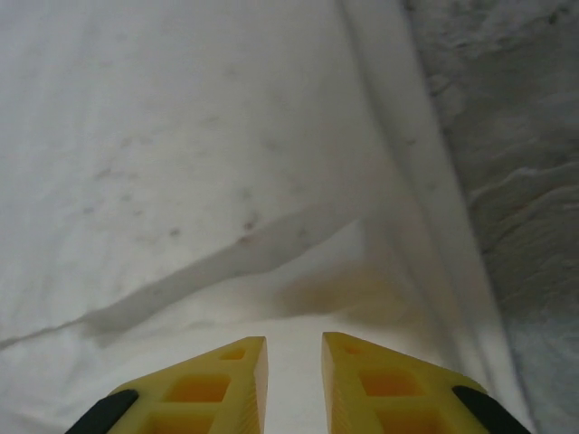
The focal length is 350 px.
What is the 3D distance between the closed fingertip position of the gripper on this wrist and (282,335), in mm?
35

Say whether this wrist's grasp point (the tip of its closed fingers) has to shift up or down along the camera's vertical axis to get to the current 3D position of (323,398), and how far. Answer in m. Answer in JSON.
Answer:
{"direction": "down", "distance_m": 0.032}

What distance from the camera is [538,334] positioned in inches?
3.42

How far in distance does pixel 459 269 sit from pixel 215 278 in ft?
0.27

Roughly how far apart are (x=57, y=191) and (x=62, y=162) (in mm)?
17

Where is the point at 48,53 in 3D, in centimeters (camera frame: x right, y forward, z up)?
(-8.8, 12.7, 5.9)

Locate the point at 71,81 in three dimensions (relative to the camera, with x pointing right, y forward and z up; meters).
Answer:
(-0.080, 0.127, 0.049)

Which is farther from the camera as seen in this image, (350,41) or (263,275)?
(263,275)

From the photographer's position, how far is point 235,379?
0.07 meters

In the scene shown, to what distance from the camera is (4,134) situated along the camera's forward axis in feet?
0.52

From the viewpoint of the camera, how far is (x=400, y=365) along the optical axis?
2.83 inches

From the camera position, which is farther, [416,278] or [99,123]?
[99,123]

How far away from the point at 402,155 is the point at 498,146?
0.02 m

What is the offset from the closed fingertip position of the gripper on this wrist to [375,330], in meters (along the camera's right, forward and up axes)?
(0.025, 0.015, 0.001)

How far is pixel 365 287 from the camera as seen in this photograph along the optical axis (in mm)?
104

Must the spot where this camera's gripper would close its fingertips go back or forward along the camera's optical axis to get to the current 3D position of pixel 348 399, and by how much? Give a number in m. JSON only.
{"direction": "back", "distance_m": 0.032}

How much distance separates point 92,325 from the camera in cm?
19.0

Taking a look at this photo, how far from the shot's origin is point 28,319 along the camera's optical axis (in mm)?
226

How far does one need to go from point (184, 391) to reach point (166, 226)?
0.07 meters

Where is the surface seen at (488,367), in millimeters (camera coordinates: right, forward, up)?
(54, 96, -41)

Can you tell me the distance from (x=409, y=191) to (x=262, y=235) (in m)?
0.05

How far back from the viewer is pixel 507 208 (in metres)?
0.08

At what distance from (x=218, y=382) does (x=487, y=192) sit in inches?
2.84

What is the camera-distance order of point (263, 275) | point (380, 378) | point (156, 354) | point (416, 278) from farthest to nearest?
point (156, 354) → point (263, 275) → point (416, 278) → point (380, 378)

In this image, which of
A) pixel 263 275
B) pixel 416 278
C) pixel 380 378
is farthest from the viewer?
pixel 263 275

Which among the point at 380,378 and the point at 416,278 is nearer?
the point at 380,378

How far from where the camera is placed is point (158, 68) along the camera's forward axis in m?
0.11
